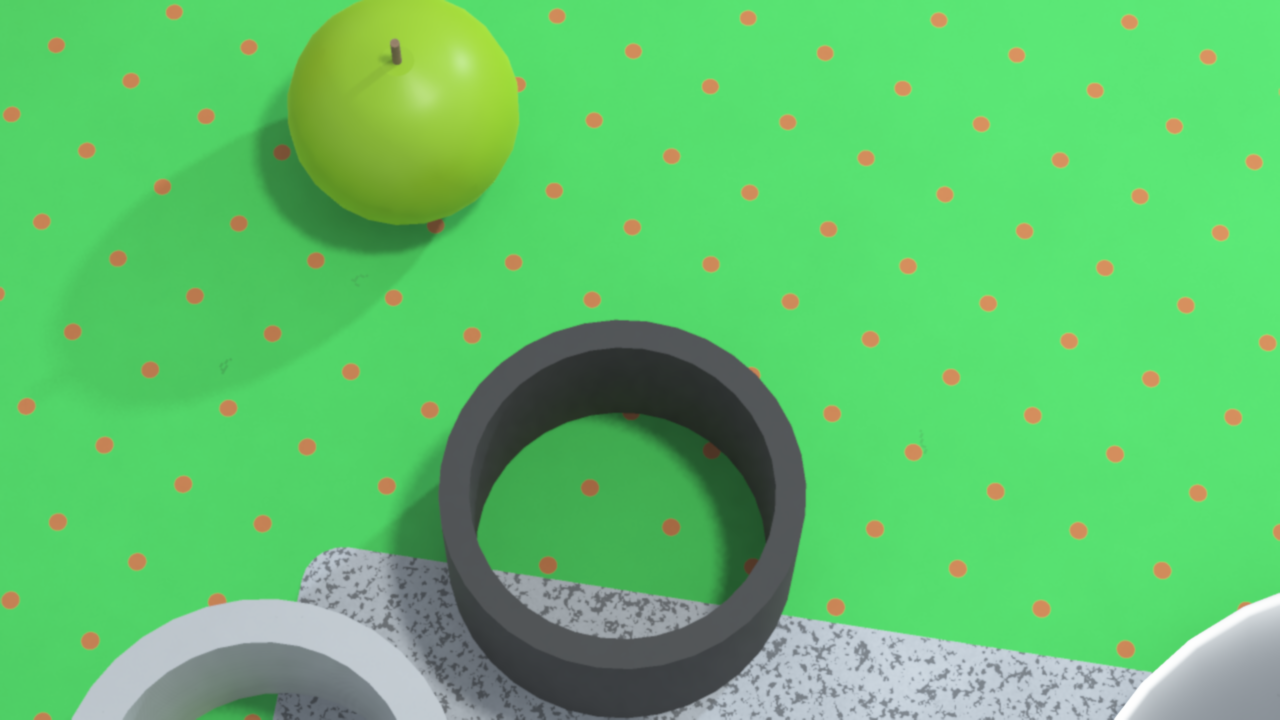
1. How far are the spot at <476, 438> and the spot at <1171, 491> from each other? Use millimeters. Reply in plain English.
They're about 188 mm apart.
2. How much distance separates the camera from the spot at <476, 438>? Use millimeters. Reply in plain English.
I'd say 753 mm.
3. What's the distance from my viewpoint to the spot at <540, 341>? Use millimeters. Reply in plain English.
Depth: 763 mm.
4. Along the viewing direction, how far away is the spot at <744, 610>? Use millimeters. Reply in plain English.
The spot at <744, 610> sits about 738 mm away.
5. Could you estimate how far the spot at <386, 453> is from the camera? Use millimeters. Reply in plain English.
About 803 mm.
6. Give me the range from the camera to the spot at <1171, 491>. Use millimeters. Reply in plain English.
The depth is 802 mm.
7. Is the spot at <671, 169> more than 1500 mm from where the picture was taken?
No
